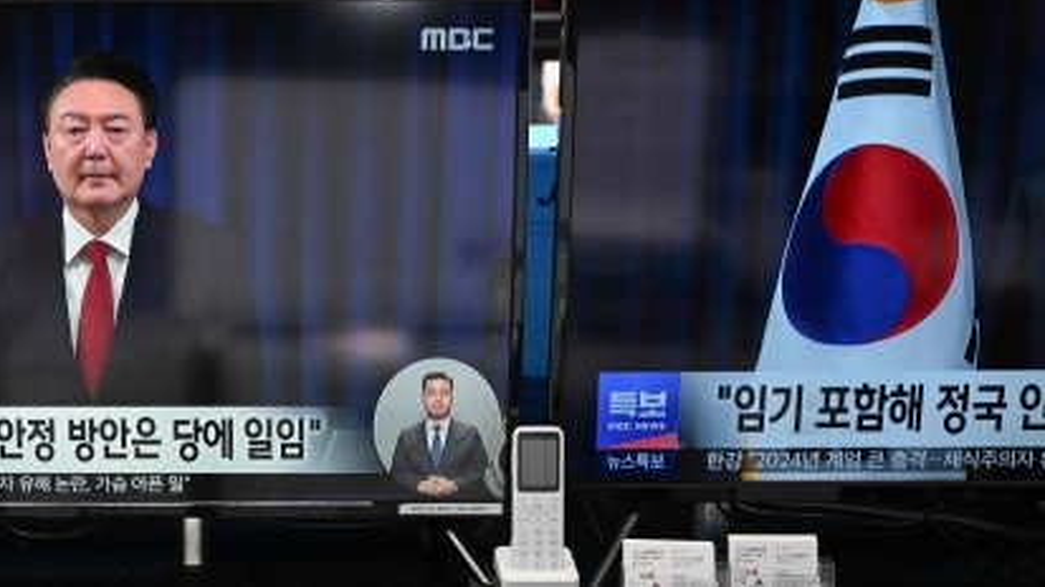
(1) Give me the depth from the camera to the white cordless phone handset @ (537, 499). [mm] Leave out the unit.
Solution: 2667
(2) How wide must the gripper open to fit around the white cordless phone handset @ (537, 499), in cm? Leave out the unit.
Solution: 4.8
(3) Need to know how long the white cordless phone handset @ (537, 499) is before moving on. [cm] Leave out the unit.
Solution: 14.5
